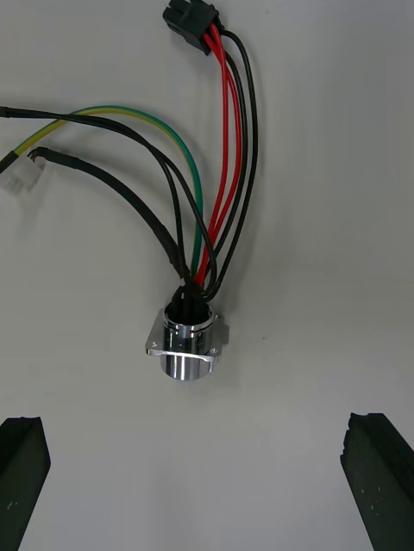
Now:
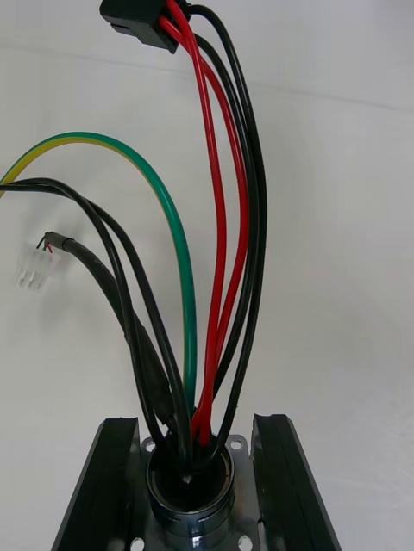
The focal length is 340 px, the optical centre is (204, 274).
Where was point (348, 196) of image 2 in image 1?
out of view
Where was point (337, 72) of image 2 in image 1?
out of view
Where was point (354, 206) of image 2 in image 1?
out of view
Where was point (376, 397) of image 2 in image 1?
out of view
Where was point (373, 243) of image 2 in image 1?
out of view
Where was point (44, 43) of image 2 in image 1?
out of view
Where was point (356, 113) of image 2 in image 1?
out of view
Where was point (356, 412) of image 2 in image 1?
out of view
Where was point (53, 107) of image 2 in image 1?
out of view
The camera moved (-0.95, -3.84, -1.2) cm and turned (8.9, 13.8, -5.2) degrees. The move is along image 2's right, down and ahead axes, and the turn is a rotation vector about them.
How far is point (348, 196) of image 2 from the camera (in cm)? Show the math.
In image 1: out of view, so can't triangulate
Depth ≈ 17.8 cm
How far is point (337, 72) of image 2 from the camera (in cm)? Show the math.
In image 1: out of view, so can't triangulate
Depth ≈ 18.1 cm
